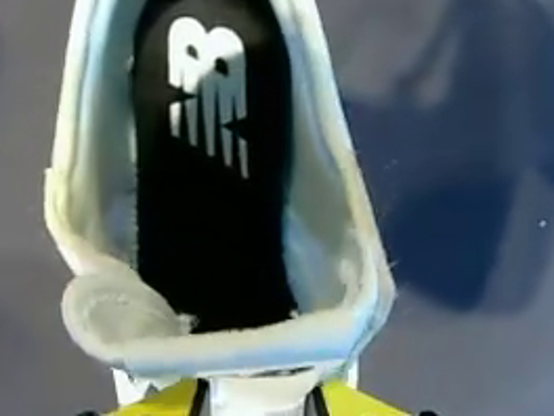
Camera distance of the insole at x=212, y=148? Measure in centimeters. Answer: 15.7 cm.
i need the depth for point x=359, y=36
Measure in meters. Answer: 0.199 m.
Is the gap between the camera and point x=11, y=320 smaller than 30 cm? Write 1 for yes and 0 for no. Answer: 1
